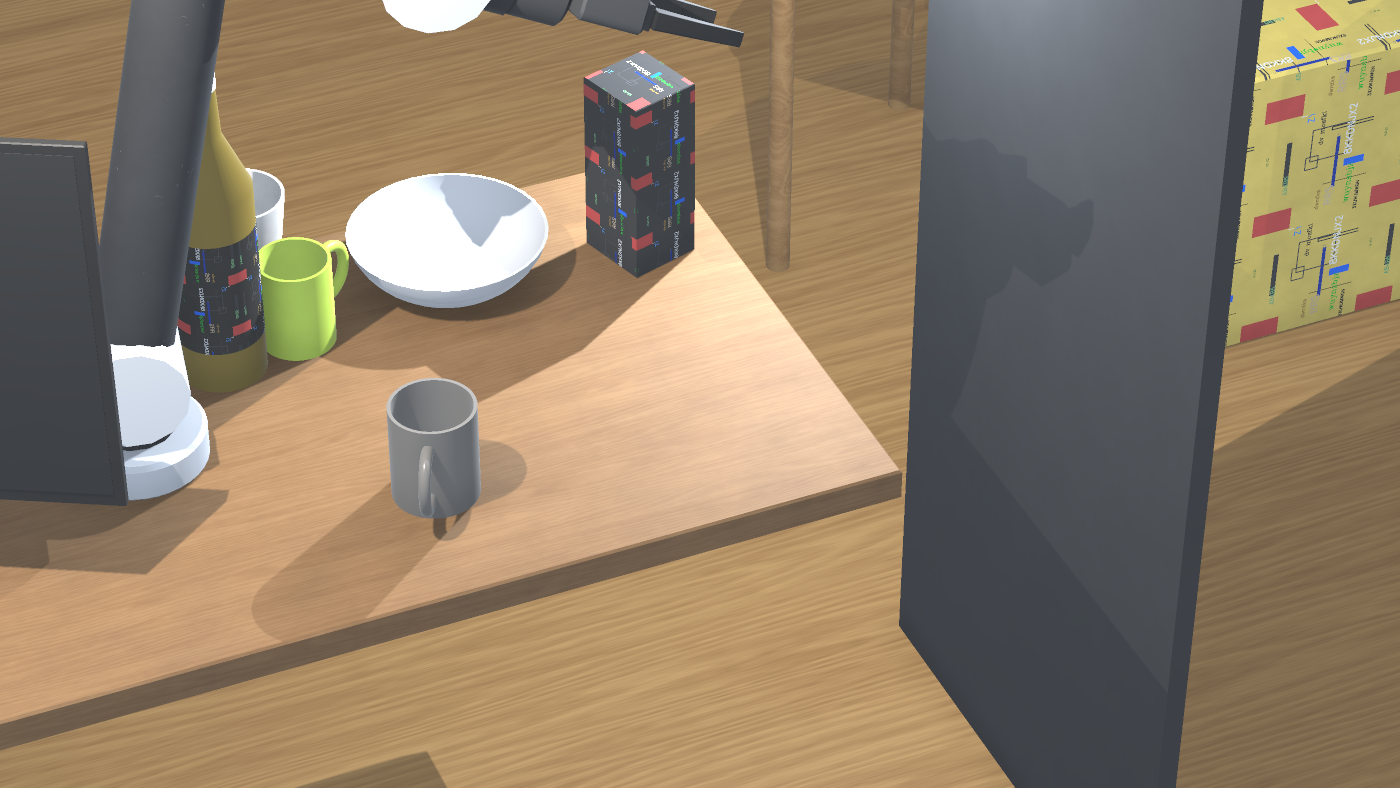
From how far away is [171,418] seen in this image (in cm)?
306.3

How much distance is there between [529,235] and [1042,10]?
1.612 ft

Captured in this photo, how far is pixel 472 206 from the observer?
11.092 feet

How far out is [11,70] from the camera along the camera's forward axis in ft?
15.910

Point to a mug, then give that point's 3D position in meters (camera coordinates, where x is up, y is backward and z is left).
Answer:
(301, 295), at (0.083, -3.204, 0.337)

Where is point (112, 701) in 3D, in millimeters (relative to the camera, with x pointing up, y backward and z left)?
(-237, -2923, 453)

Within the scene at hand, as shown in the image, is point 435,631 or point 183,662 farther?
point 435,631

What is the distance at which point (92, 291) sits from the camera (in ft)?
9.310

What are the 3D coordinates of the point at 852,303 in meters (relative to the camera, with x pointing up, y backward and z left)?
(0.107, -4.463, -0.180)

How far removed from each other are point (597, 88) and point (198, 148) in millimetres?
443

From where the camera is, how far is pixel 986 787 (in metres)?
3.822

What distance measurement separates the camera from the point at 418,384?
308.1 cm

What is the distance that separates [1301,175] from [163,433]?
1669 mm

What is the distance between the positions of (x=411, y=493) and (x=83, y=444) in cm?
28.4

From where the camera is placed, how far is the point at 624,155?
3273mm

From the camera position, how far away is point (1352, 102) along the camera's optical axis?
424.7cm

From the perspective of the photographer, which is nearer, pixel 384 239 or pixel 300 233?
pixel 384 239

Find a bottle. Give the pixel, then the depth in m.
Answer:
(222, 274), 3.137 m

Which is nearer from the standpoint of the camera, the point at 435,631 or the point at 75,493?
the point at 75,493
